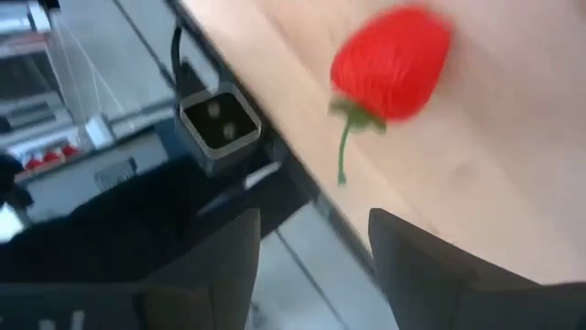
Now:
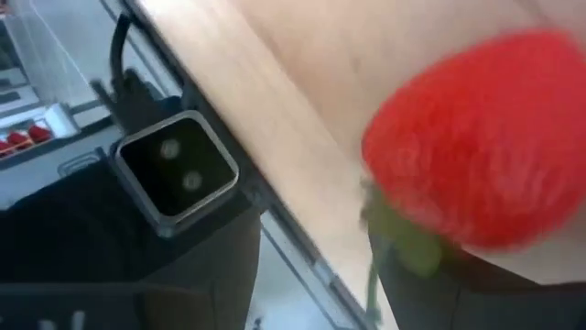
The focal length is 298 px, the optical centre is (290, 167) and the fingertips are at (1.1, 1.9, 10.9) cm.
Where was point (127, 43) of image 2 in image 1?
[181, 43]
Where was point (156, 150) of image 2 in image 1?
[206, 112]
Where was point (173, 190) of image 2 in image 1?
[217, 135]
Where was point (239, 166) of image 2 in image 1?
[261, 122]
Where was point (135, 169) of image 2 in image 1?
[193, 121]
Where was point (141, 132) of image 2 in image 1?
[195, 99]
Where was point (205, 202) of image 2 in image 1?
[238, 143]
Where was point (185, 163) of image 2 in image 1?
[224, 118]
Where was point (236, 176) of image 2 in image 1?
[259, 129]
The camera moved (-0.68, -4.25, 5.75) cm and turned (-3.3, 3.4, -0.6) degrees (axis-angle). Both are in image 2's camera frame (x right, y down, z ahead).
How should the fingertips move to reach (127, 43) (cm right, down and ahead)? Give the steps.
In image 1: (181, 43)
Lens distortion: small
Without the rotation = (181, 43) rotated by (3.3, -3.4, 0.6) degrees = (159, 18)
Shift in x = 159 - 127 = 32 px
Pixels from centre = 159 - 290 = -131 px
Depth = (focal length * move right - pixels from centre * move ahead) / shift = (298 * (-0.68) - (-131) * 5.75) / 32 = (-202.64 - (-753.25)) / 32 = 550.61 / 32 = 17.2 cm
Right of the camera = (x - centre x) * depth / focal length = (127 - 290) * 17.2 / 298 = -9.4 cm
Down from the camera = (y - centre y) * depth / focal length = (43 - 167) * 17.2 / 298 = -7.2 cm
From the fingertips = (right, down, depth) - fingertips = (-9.4, -7.2, 17.2) - (1.1, 1.9, 10.9) = (-10.5, -9.1, 6.3) cm
If I closed now, would that point be between the fingertips? no
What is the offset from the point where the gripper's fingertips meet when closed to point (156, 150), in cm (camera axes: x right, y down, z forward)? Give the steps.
In image 1: (206, 112)
Lens distortion: small
Without the rotation = (206, 112) rotated by (3.3, -3.4, 0.6) degrees = (186, 92)
Shift in y = 92 - 150 = -58 px
Pixels from centre = 92 - 167 = -75 px
Depth = (focal length * move down - pixels from centre * move ahead) / shift = (298 * (-4.25) - (-75) * 5.75) / (-58) = (-1266.5 - (-431.25)) / (-58) = -835.25 / (-58) = 14.4 cm
Right of the camera = (x - centre x) * depth / focal length = (156 - 290) * 14.4 / 298 = -6.5 cm
Down from the camera = (y - centre y) * depth / focal length = (150 - 167) * 14.4 / 298 = -0.8 cm
From the fingertips = (right, down, depth) - fingertips = (-6.5, -0.8, 14.4) - (1.1, 1.9, 10.9) = (-7.6, -2.7, 3.5) cm
If I closed now, would that point be between the fingertips? no
